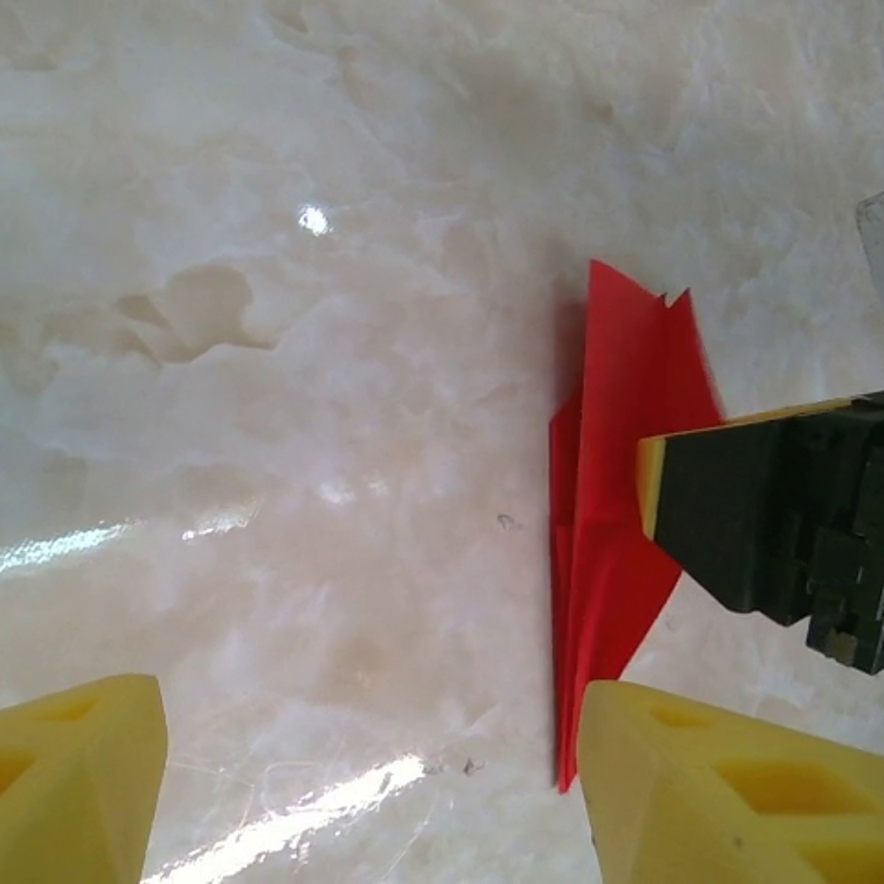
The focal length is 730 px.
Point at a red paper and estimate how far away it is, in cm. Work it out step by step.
Position in the image: (647, 376)
Edge pixels: (556, 734), (666, 304)
Size in pixels = sqrt((666 - 556)^2 + (734 - 304)^2) = 444 px
Physical size: about 18.4 cm
Depth = focal length * physical size / size in pixels = 730 * 18.4 / 444 = 30.3 cm
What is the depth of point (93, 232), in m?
0.19
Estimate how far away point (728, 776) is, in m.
0.07
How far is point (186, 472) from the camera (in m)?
0.20
